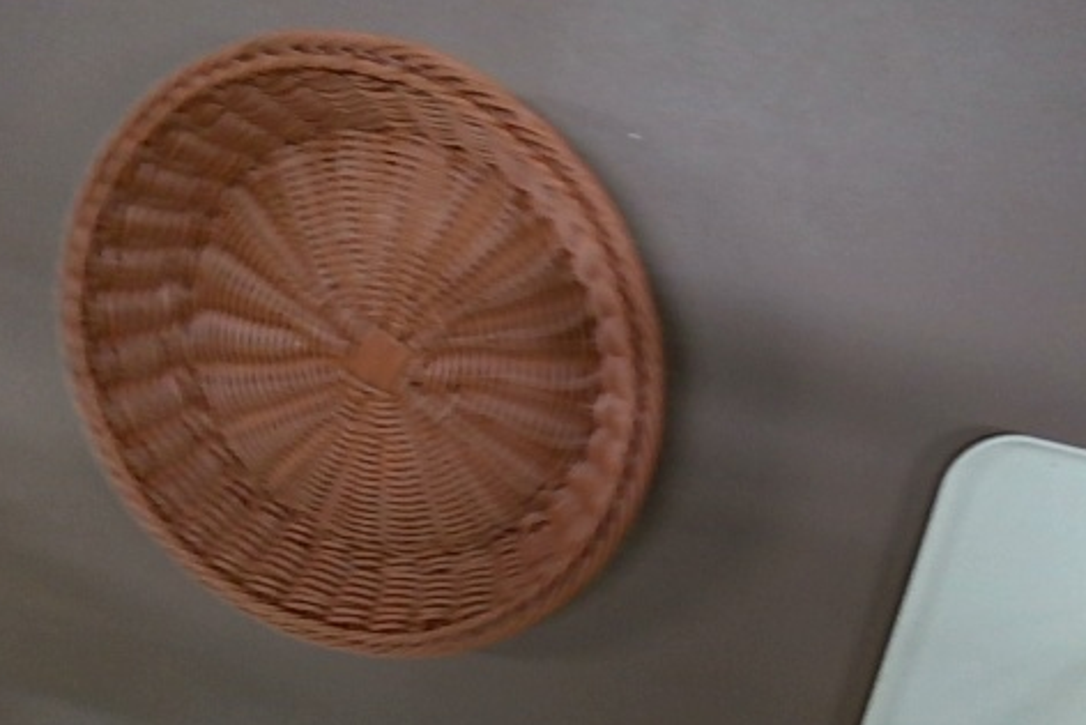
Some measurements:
Operator: What's the z-distance of the reddish-brown wicker basket from the camera (centimeters)?
Robot: 45.0cm.
Operator: Any idea how wide the reddish-brown wicker basket is (centimeters)?
Robot: My estimate is 28.7cm.
Operator: How far are the tray at <1068, 560> and the reddish-brown wicker basket at <364, 344> from each other (centimeters)?
Robot: About 37.5cm.
